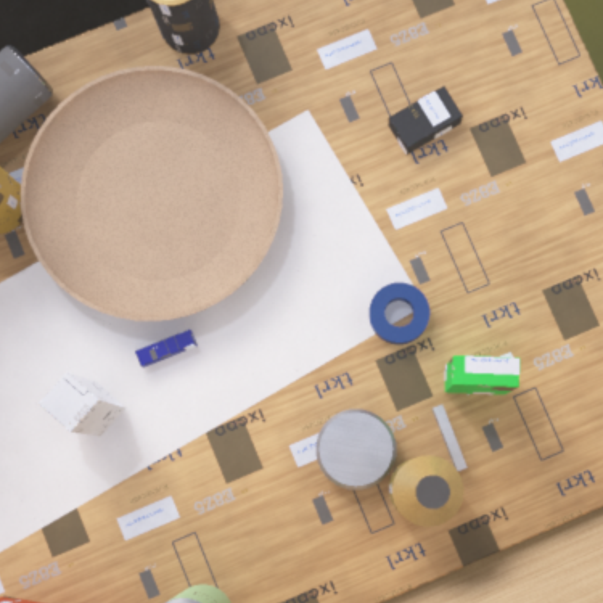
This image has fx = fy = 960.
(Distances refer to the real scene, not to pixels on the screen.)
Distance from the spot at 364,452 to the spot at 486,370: 16 cm
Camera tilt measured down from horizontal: 79°
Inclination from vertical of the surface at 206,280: 66°
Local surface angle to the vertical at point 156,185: 90°
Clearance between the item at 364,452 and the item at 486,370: 7 cm
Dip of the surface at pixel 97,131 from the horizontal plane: 22°
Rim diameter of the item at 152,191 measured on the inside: 27 cm
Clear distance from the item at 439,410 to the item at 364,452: 5 cm
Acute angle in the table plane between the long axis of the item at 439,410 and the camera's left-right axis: 70°
